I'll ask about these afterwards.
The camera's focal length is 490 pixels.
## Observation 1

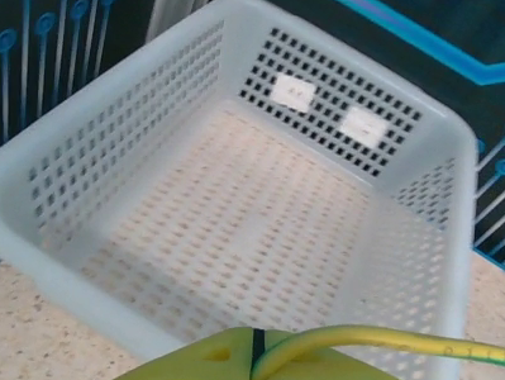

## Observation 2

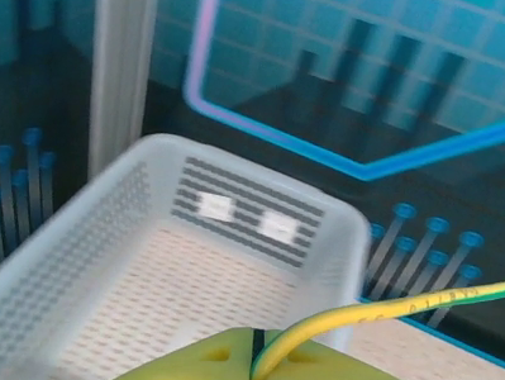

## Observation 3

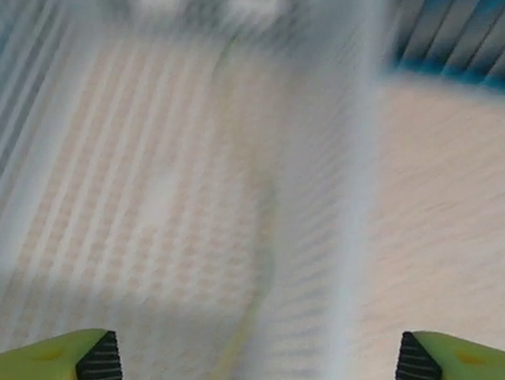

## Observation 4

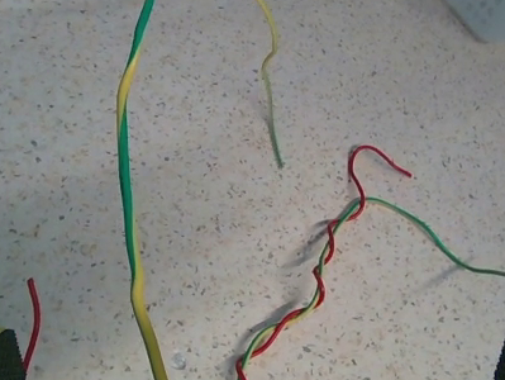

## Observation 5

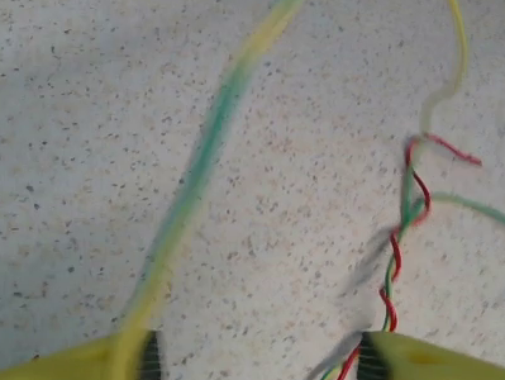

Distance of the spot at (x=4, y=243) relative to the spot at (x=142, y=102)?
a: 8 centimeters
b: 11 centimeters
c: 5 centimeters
b
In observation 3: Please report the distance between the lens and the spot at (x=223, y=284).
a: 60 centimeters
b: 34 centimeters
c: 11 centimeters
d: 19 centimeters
b
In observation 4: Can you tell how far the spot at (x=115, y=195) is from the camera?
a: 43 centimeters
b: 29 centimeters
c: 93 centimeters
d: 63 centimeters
b
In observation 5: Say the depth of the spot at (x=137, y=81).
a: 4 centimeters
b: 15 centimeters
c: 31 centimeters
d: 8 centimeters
c
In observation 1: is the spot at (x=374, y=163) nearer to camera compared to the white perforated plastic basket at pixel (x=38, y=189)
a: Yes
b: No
b
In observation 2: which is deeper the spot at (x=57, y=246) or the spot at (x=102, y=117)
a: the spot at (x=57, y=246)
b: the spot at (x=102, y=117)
b
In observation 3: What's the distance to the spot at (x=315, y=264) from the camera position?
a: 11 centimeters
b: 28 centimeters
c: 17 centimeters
b
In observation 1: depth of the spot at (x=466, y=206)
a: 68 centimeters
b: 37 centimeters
b
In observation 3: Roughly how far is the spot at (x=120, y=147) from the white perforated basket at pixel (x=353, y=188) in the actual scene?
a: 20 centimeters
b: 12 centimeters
a
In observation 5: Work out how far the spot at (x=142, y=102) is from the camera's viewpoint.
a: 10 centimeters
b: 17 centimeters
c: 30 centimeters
c
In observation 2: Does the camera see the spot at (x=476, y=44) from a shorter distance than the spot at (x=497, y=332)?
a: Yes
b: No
a
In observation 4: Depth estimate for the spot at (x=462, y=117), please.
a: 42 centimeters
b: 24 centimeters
a
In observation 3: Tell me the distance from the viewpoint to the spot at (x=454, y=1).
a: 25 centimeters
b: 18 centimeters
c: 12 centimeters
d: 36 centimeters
d
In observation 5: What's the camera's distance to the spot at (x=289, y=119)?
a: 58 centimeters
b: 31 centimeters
b
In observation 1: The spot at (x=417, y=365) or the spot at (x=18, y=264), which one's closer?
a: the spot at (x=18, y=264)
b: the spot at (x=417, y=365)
a
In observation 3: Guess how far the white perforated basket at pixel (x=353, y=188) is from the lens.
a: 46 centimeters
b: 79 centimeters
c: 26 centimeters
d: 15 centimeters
c
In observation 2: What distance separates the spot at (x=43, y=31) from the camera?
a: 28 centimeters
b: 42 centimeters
b
